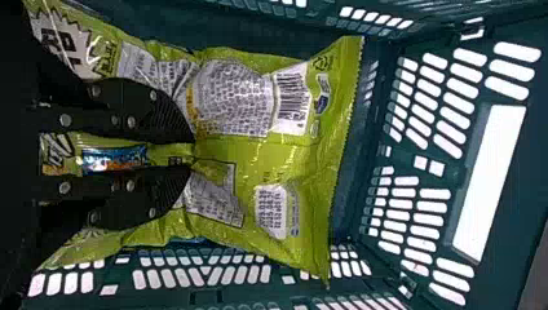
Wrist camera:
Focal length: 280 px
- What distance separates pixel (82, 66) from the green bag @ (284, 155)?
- 10.7 cm.
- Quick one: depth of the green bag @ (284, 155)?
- 15.4 cm.
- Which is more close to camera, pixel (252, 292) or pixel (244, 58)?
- Pixel (244, 58).
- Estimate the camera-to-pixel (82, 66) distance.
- 12.9 cm.
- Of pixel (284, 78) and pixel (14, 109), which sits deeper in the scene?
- Pixel (284, 78).
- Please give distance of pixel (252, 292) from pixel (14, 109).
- 16.4 cm.
